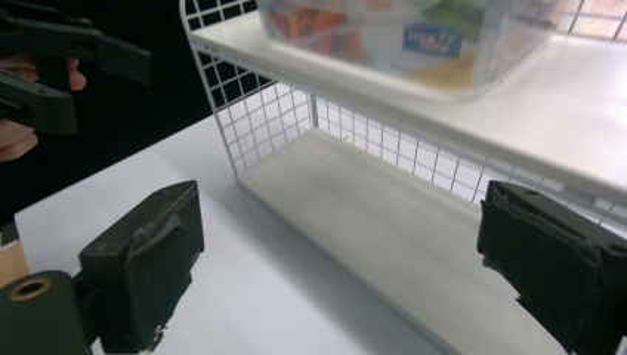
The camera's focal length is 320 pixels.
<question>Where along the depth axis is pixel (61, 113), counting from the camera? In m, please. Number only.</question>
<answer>0.161</answer>
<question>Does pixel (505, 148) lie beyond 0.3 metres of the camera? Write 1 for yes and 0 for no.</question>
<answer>0</answer>
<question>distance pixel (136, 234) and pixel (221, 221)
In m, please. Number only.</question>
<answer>0.344</answer>
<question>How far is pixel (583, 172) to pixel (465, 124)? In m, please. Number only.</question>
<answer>0.049</answer>
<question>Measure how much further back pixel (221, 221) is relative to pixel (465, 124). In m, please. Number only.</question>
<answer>0.248</answer>
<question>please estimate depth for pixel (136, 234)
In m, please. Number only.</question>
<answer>0.065</answer>
